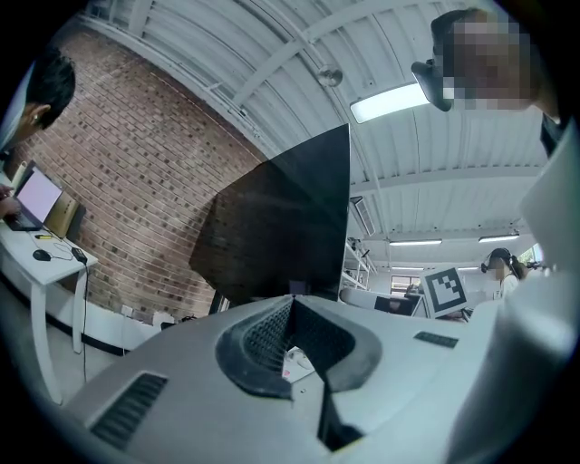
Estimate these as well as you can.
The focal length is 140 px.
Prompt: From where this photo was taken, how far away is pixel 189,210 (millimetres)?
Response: about 1027 millimetres

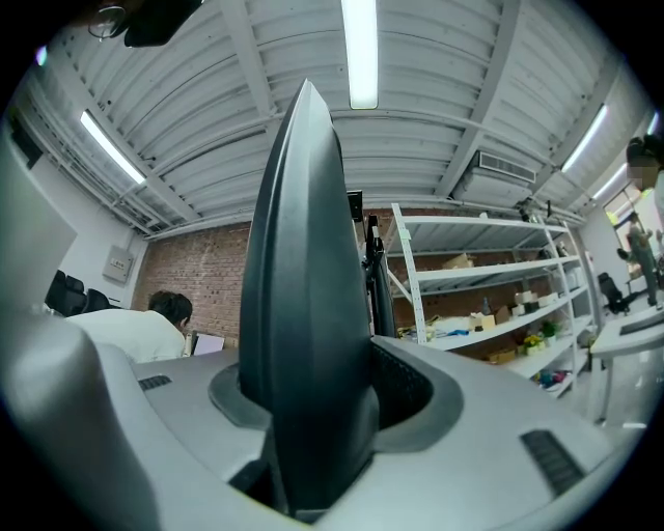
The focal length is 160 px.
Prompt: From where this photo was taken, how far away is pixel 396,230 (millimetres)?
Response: about 1173 millimetres

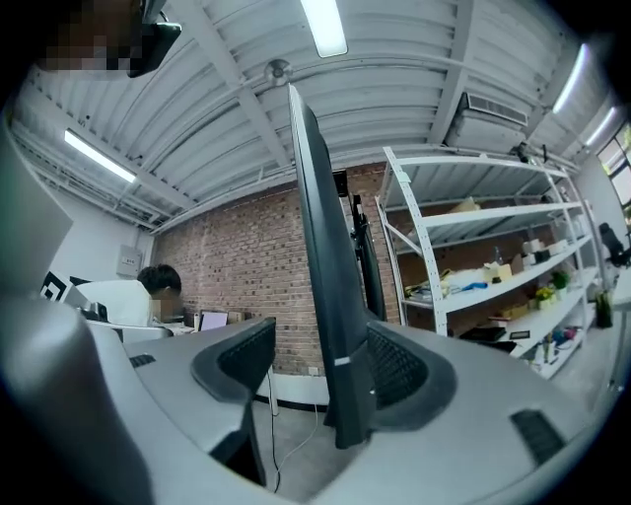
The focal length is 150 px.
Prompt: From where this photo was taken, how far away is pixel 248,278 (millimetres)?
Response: about 1545 millimetres

